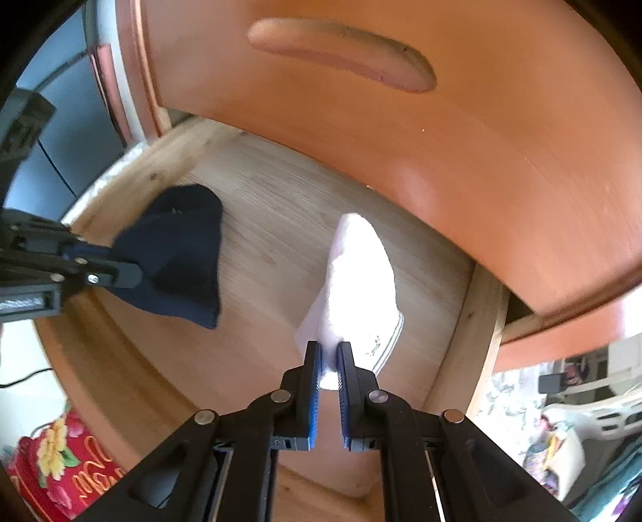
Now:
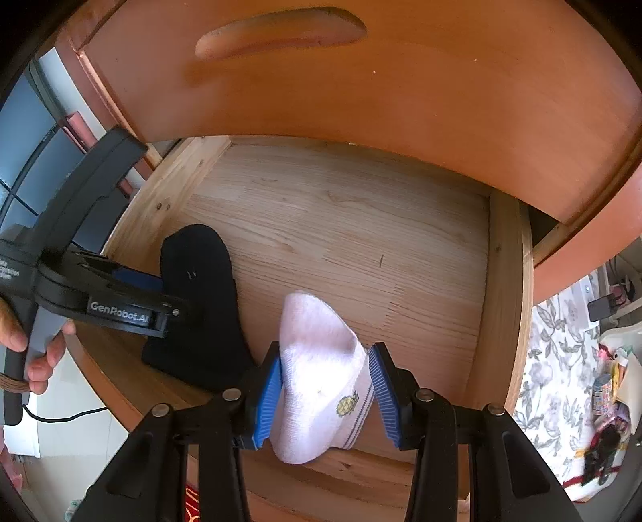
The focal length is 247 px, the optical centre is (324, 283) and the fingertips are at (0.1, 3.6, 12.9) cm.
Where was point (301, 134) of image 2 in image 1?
[320, 158]
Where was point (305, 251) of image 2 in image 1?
[285, 269]
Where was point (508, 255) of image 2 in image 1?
[480, 325]
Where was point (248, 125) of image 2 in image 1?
[270, 128]
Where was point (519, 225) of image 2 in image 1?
[497, 301]
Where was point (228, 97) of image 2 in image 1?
[262, 92]
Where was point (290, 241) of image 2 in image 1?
[273, 254]
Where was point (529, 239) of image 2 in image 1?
[503, 319]
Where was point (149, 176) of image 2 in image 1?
[153, 143]
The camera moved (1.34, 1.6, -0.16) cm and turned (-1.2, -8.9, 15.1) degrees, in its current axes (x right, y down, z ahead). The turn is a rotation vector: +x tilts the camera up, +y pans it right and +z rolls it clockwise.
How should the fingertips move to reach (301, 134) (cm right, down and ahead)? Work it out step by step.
Same point in image 1: (320, 158)
Lens distortion: large, but it has little effect on this depth
With the camera's turn undone = (320, 158) rotated by (1.2, 8.9, -15.1) degrees = (325, 152)
Shift in x = 325 − 301 = 24 px
Pixels from centre = 325 − 324 = 1 px
Depth = (focal length × move right − pixels from centre × move ahead) / shift = (247 × 1.34 − 1 × (-0.16)) / 24 = (330.98 − (-0.16)) / 24 = 331.14 / 24 = 13.8 cm
Right of the camera ≈ -1.5 cm
Down from the camera ≈ -9.6 cm
Offset = (right, down, depth) − fingertips = (-1.5, -9.6, 13.8) − (0.1, 3.6, 12.9) = (-1.6, -13.2, 0.9) cm
Between the fingers? no
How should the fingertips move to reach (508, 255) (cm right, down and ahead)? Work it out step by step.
Same point in image 1: (480, 325)
Lens distortion: too large to triangulate
Depth ≈ 15.4 cm
Right of the camera ≈ 14.5 cm
Down from the camera ≈ -2.2 cm
Offset = (right, down, depth) − fingertips = (14.5, -2.2, 15.4) − (0.1, 3.6, 12.9) = (14.4, -5.8, 2.5) cm
Between the fingers? no
